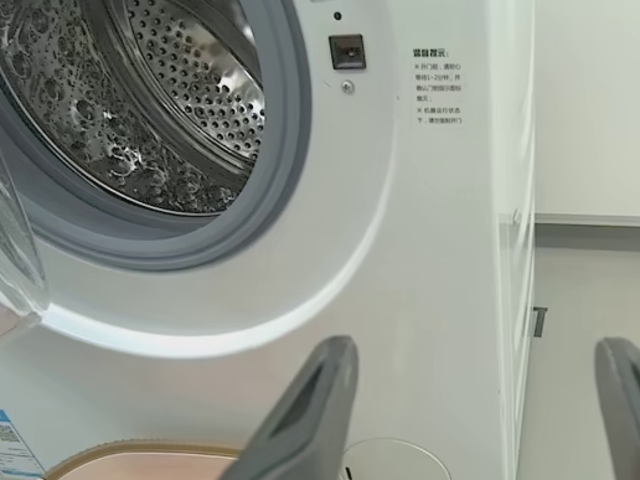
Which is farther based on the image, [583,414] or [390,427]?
[583,414]

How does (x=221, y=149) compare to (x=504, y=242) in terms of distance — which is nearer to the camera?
(x=504, y=242)

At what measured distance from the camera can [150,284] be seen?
0.543 meters

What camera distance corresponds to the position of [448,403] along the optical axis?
18.80 inches

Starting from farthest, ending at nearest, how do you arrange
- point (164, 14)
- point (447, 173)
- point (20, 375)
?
1. point (164, 14)
2. point (20, 375)
3. point (447, 173)

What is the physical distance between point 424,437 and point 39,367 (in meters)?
0.360

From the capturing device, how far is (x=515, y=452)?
0.553 meters

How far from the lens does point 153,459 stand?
0.570 meters

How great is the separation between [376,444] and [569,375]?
13.73 inches

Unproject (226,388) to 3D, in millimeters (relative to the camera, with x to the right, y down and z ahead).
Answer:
(-80, 129, 548)

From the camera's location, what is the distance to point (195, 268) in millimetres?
519

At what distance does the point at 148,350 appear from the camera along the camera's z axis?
557 millimetres

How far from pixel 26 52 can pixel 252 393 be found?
0.425 m

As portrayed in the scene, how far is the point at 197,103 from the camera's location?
862mm

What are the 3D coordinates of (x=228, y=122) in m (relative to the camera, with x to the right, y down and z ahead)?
(-0.115, -0.152, 0.862)

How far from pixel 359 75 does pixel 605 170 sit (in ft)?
2.292

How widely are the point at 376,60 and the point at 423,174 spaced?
0.074m

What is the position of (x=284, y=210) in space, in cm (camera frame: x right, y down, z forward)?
(-2.4, -2.1, 46.2)

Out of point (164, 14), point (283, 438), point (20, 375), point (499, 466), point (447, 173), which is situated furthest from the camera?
point (164, 14)

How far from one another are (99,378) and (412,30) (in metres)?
0.423

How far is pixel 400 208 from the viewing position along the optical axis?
1.337 feet

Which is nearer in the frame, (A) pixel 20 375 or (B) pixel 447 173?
(B) pixel 447 173

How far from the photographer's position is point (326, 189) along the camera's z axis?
44.1 centimetres
